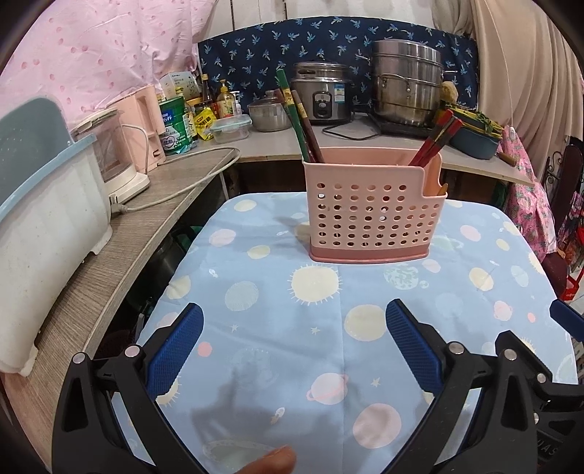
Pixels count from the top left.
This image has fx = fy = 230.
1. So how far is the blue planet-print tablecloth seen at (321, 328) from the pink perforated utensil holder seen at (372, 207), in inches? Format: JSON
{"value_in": 6.0}
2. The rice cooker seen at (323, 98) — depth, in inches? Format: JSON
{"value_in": 27.7}
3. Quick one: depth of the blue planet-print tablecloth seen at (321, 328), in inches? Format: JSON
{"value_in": 9.3}
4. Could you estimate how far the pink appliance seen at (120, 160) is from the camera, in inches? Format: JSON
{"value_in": 18.3}
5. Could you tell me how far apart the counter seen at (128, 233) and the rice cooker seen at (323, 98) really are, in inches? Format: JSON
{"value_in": 29.5}
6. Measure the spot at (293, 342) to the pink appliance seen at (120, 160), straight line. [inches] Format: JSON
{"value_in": 24.8}
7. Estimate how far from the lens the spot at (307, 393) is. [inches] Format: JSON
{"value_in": 7.1}
